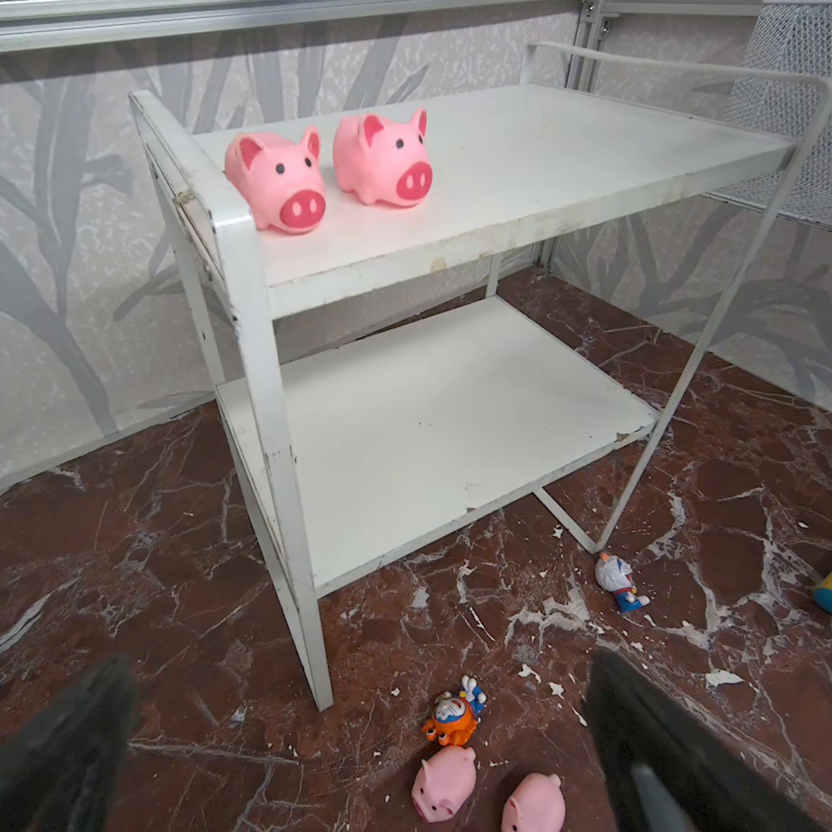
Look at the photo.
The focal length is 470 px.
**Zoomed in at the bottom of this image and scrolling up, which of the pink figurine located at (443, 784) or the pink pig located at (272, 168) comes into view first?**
the pink figurine

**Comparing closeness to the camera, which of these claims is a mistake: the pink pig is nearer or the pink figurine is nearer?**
the pink figurine is nearer

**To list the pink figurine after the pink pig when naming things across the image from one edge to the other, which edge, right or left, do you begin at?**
left

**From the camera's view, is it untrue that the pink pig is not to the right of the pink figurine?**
no

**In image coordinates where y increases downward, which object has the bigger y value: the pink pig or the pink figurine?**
the pink figurine

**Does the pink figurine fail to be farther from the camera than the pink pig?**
no

